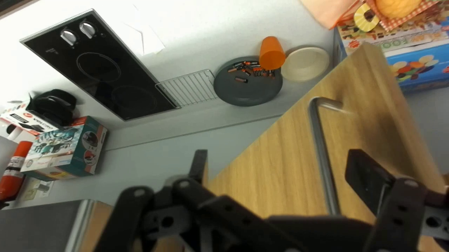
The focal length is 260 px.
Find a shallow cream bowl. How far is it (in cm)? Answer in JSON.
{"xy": [305, 64], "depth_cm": 89.1}
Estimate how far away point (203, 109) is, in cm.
112.1
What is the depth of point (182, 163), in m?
1.05
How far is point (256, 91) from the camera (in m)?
0.99
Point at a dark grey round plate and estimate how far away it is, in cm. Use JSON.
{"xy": [245, 96], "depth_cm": 100.9}
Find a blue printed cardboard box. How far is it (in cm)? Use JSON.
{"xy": [421, 66], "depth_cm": 65.8}
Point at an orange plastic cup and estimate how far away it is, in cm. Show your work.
Location: (271, 53)
Opposite edges: (272, 36), (272, 69)
Span in the image = 69 - 36 = 33 px
Actual span ≈ 10.2 cm
Distance = focal length * actual span / span in the image = 260 * 10.2 / 33 = 80.4 cm
